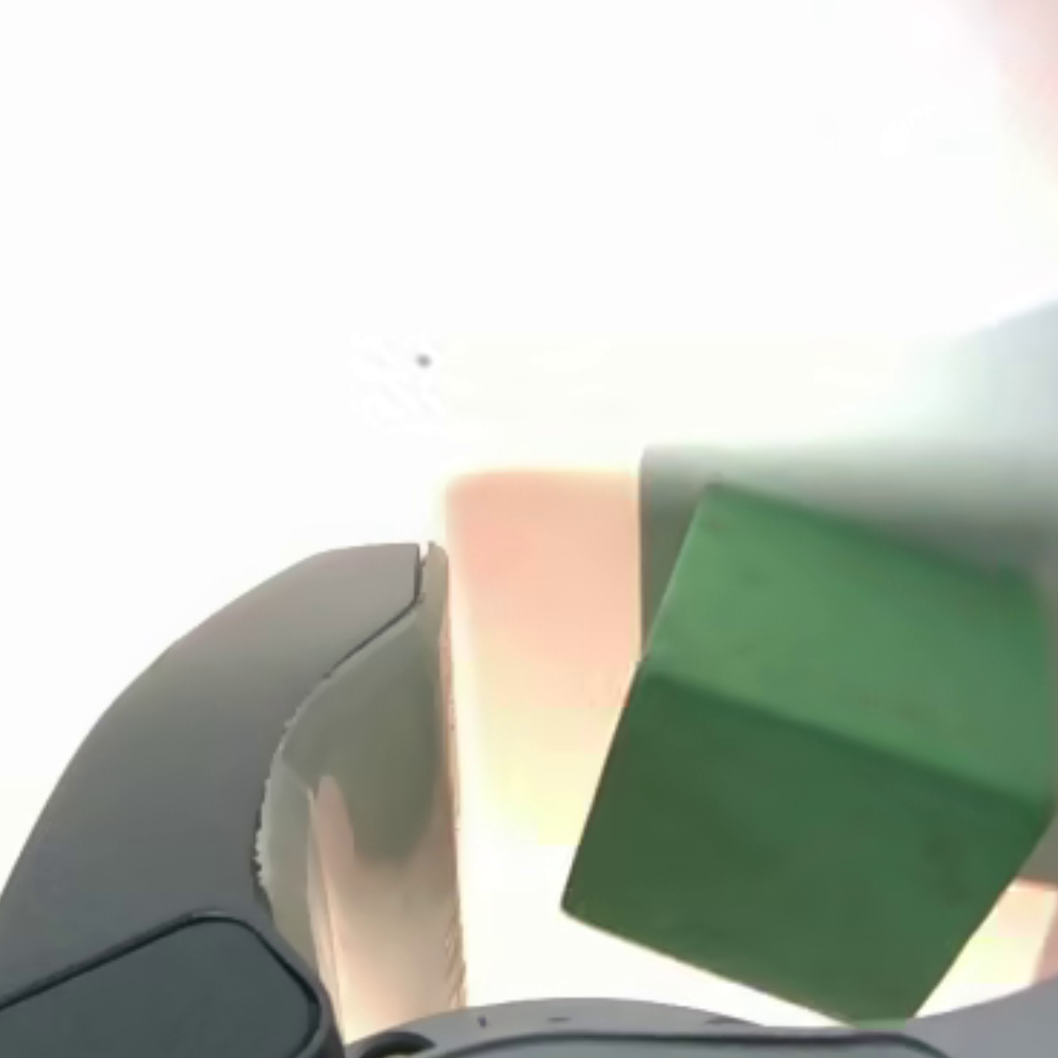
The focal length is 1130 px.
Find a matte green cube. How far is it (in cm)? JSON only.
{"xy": [832, 777], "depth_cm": 10.4}
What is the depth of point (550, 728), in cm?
16.2
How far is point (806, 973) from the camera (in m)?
0.118
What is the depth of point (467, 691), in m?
0.164
